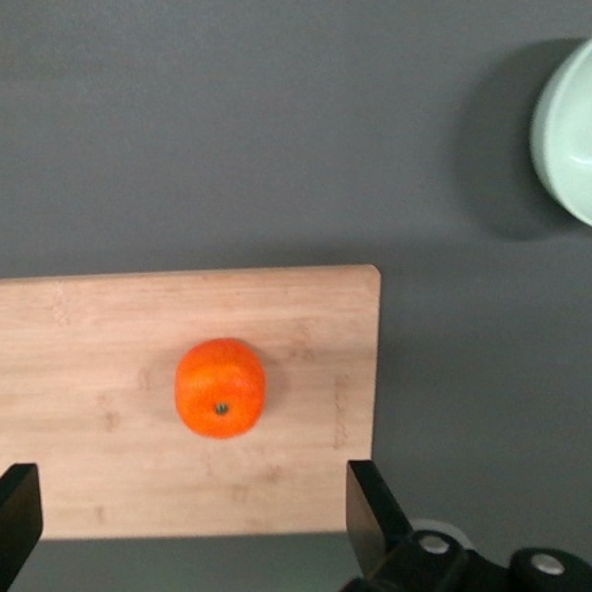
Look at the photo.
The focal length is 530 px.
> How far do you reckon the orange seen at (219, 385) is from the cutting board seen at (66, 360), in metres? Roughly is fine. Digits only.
0.13
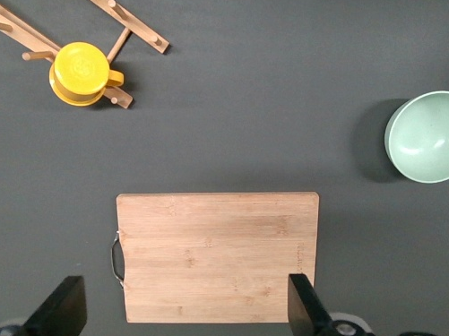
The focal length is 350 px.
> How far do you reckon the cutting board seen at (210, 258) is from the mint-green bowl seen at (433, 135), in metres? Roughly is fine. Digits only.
0.41
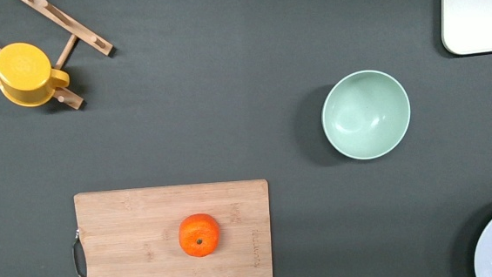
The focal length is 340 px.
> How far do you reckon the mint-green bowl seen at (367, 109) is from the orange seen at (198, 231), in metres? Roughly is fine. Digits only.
0.34
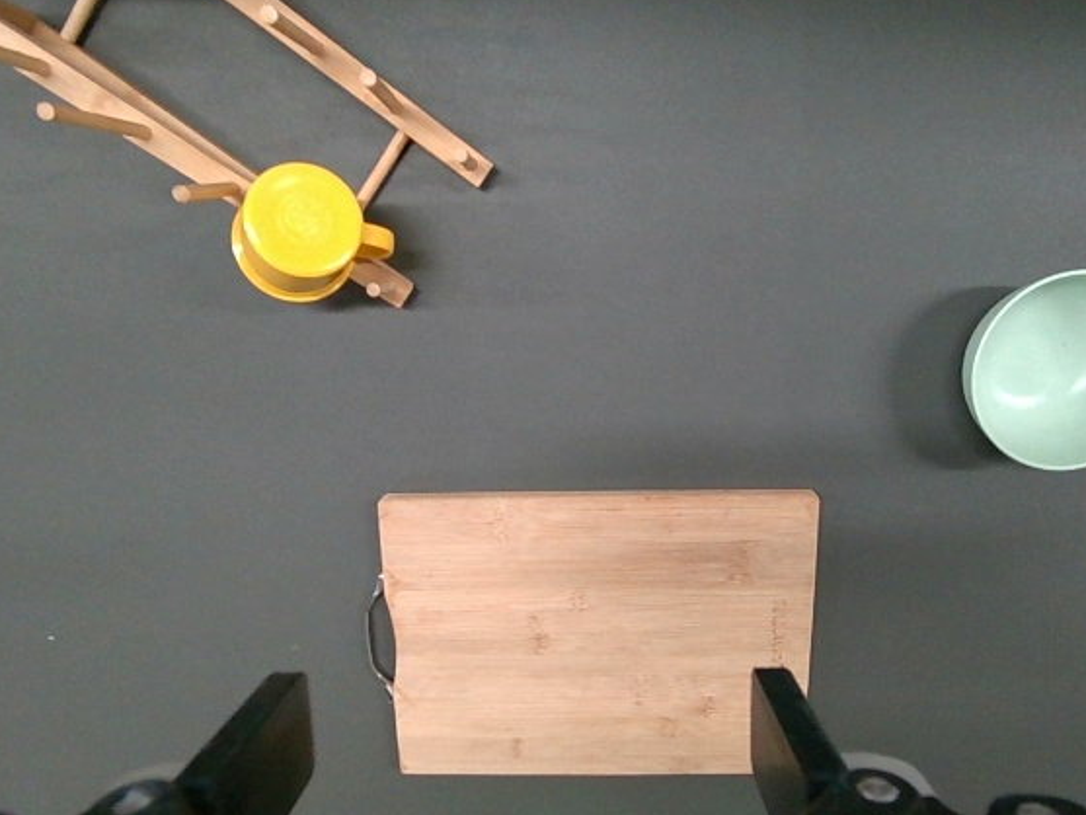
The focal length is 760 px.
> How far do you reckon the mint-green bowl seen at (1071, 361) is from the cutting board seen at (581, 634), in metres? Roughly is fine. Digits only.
0.41
